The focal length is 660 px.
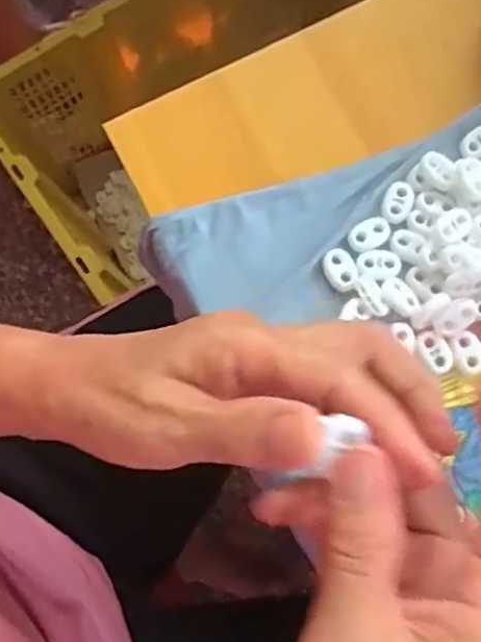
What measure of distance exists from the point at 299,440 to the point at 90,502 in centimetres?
33.2

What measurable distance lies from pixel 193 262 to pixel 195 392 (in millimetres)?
137

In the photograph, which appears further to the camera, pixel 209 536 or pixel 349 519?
pixel 209 536

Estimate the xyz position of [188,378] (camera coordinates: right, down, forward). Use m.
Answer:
(-0.018, 0.020, 0.231)

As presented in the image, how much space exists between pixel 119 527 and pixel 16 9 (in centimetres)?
86.9

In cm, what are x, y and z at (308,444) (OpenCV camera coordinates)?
(2.1, 3.8, 19.9)

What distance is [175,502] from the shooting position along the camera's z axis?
1.647 feet

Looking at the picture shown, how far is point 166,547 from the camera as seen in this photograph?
49.8cm

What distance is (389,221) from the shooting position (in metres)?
0.343

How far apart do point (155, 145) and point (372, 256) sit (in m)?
0.142

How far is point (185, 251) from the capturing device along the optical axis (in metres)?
0.351

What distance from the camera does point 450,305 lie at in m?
0.318

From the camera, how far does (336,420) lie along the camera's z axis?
213mm

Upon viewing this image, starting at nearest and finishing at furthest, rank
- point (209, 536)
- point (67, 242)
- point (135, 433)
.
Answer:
point (135, 433) → point (67, 242) → point (209, 536)

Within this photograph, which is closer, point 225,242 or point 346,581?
point 346,581

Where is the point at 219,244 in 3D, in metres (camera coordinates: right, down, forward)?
(-0.011, -0.040, 0.353)

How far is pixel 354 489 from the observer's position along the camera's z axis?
208 millimetres

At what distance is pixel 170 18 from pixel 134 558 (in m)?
0.610

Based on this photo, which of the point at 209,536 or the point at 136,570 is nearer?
the point at 136,570

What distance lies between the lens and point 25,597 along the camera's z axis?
1.130 feet

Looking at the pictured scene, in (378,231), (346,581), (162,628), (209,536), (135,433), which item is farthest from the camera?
(209,536)

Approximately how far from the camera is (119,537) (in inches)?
19.43

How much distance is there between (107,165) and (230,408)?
747mm
